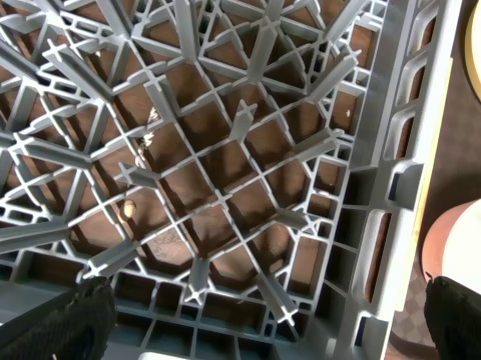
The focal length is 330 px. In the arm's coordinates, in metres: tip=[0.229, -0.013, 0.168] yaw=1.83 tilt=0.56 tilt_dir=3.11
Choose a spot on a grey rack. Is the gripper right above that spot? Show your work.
Grey rack: at (335, 321)
Spot straight below the gripper: (227, 237)
Gap right in the picture ≈ 0.079 m
Gap up in the picture ≈ -0.059 m
Picture right, in the arm's axes = (cos(yaw), sin(yaw)) = (cos(1.83), sin(1.83)) = (-0.256, 0.967)
Picture up, in the arm's axes = (-sin(yaw), cos(yaw)) = (-0.967, -0.256)
Move = gap right * picture right + gap up * picture up = 0.079 * (-0.256, 0.967) + (-0.059) * (-0.967, -0.256) = (0.037, 0.091) m
New position = tip + move = (0.229, -0.013) + (0.037, 0.091) = (0.266, 0.078) m
Distance to move = sqrt(0.037^2 + 0.091^2) = 0.098 m
Lined up (within 0.02 m)? 0.098 >= 0.02, so no
